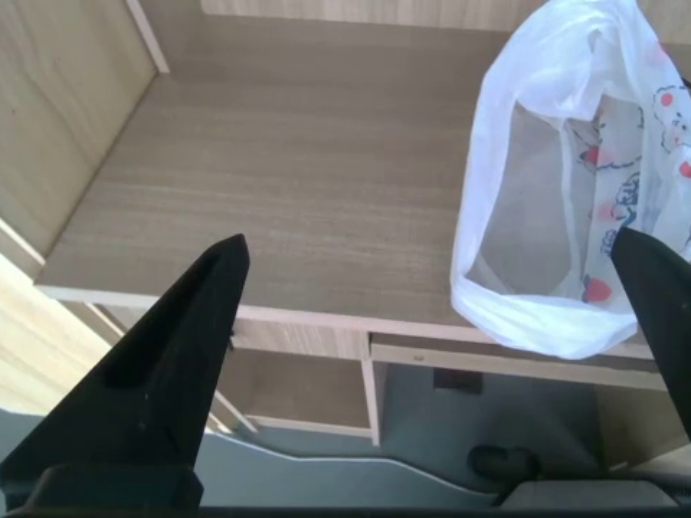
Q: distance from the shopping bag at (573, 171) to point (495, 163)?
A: approx 15.4 cm
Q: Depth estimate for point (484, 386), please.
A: 108.0 cm, roughly.
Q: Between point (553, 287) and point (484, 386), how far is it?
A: Roughly 72.1 cm in a straight line.
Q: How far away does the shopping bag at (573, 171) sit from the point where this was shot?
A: The shopping bag at (573, 171) sits about 49.5 cm away.
